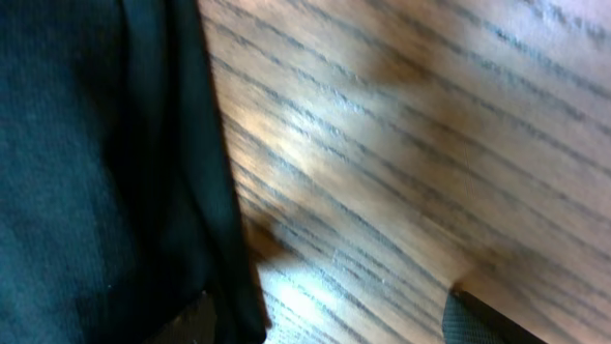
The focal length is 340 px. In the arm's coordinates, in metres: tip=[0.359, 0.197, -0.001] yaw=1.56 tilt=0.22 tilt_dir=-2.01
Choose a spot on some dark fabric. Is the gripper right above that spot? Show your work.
Dark fabric: pixel (120, 229)
Where the gripper would land: (333, 288)
Gap right in the image: about -0.049 m
Gap up in the image: about 0.026 m
Image right, in the arm's axes = (cos(yaw), sin(yaw)) = (cos(1.56), sin(1.56)) = (0.011, 1.000)
Image up, in the arm's axes = (-sin(yaw), cos(yaw)) = (-1.000, 0.011)
Move = gap right * image right + gap up * image up = -0.049 * (0.011, 1.000) + 0.026 * (-1.000, 0.011) = (-0.027, -0.049) m
Goal = tip + move = (0.359, 0.197) + (-0.027, -0.049) = (0.332, 0.148) m
Distance to move = sqrt((-0.027)^2 + (-0.049)^2) = 0.056 m
Lined up (within 0.02 m)? 0.056 >= 0.02, so no
